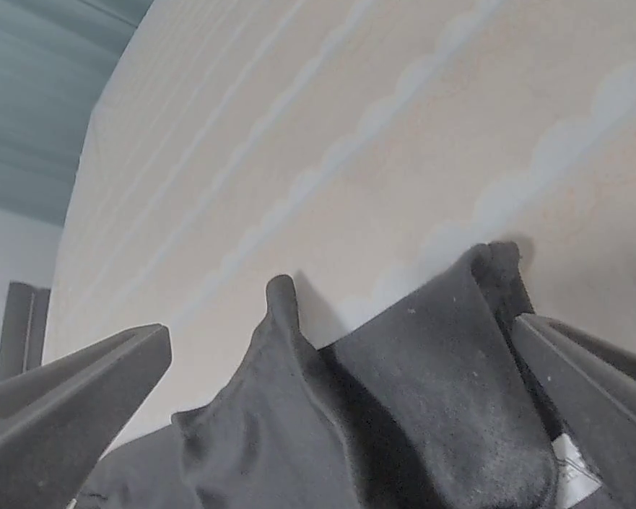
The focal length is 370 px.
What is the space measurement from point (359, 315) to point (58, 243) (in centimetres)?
272.7

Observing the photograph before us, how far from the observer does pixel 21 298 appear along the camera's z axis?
199.8 centimetres

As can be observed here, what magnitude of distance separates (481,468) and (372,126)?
15.0 cm

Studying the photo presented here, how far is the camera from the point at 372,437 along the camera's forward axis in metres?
0.135

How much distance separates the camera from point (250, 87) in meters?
0.285

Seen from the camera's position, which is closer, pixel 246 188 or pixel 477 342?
pixel 477 342

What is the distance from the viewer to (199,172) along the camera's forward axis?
32.6 cm

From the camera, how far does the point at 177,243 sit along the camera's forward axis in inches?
13.04

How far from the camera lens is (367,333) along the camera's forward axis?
15.5 centimetres

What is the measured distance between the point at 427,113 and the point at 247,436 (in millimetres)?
184

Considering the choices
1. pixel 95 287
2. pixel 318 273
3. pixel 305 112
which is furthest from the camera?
pixel 95 287

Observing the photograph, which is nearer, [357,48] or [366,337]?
[366,337]

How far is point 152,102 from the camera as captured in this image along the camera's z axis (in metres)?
0.537

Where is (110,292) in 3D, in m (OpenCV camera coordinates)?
(-0.276, 0.063, 0.480)

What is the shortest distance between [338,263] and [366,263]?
0.017 m

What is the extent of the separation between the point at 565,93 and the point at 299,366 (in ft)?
0.509

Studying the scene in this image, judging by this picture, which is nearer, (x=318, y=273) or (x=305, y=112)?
(x=318, y=273)

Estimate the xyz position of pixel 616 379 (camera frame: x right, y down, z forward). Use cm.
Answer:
(5.4, 2.7, 6.0)

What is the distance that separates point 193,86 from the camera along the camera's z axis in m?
0.395

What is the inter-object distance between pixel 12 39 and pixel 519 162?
1.948 metres

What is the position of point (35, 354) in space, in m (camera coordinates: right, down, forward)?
(-1.614, 0.671, 1.935)

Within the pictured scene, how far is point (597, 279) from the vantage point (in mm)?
101

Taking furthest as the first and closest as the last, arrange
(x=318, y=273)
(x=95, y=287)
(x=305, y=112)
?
(x=95, y=287)
(x=305, y=112)
(x=318, y=273)
